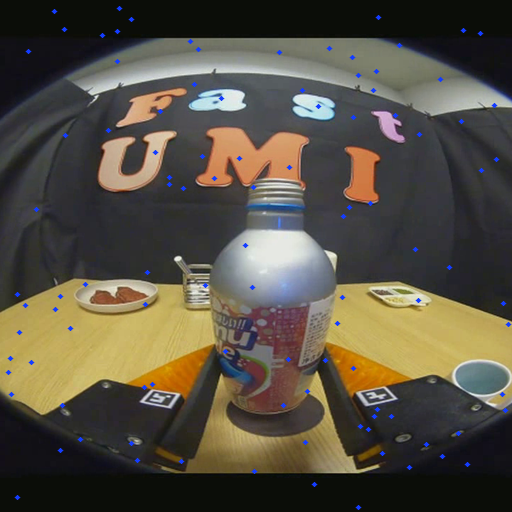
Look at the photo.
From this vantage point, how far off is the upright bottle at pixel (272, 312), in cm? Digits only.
9.6
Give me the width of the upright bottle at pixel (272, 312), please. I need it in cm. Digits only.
5.5
